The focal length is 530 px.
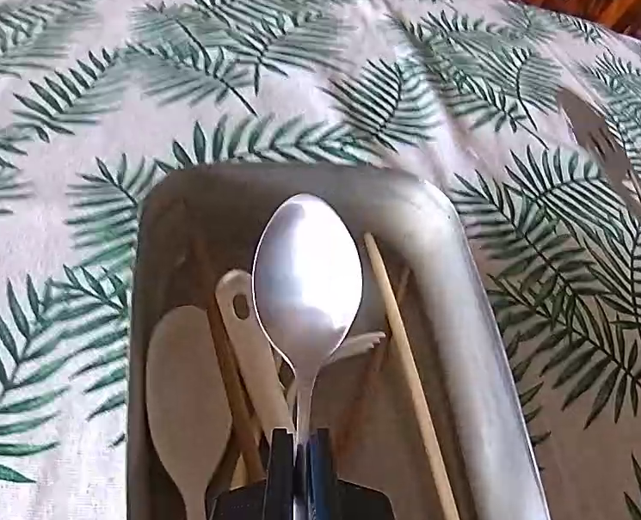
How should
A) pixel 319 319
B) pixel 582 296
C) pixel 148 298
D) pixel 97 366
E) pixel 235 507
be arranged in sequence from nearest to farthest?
pixel 235 507 → pixel 319 319 → pixel 148 298 → pixel 97 366 → pixel 582 296

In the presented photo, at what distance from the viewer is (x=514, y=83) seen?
40.4cm

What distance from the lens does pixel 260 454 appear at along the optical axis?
0.571ft

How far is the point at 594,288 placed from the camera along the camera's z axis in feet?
0.896

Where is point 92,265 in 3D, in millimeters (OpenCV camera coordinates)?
(-104, 1, 227)

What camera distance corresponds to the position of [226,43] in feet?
1.186

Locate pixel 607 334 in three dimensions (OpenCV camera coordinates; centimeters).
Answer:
(15.5, 3.7, 25.3)

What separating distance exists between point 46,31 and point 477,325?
384mm

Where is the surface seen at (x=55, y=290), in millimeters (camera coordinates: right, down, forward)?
(-118, 12, 215)

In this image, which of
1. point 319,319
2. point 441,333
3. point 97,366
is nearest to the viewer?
point 319,319

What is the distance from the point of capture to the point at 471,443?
187 mm

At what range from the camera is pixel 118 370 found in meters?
0.198

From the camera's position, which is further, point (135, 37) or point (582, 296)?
point (135, 37)

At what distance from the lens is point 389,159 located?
304mm

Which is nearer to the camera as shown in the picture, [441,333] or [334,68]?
[441,333]

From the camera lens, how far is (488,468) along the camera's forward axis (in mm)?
172

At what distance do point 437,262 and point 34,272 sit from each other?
0.181 m

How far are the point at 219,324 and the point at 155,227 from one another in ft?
0.139

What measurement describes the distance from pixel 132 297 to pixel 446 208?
0.125 metres

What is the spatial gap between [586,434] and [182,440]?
0.583 ft

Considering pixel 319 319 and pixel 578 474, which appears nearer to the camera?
pixel 319 319

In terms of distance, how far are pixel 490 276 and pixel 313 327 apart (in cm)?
14.8

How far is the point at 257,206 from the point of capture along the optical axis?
21.8cm
